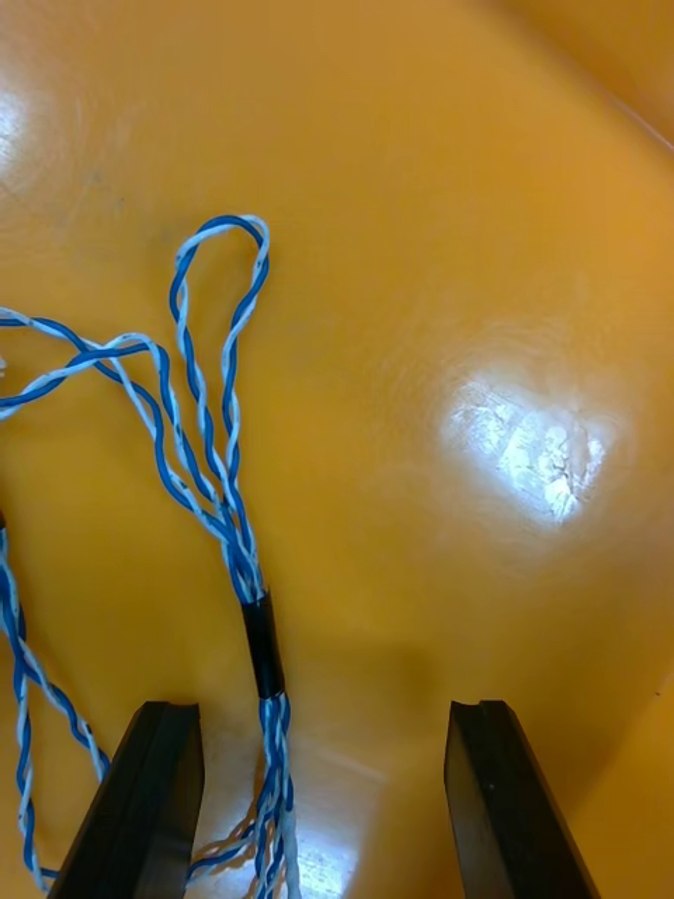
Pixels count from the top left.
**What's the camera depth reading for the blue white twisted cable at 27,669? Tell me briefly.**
About 94mm from the camera.

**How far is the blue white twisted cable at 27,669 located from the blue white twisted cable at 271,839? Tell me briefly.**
roughly 60mm

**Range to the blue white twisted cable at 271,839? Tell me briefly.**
I'd estimate 111mm.

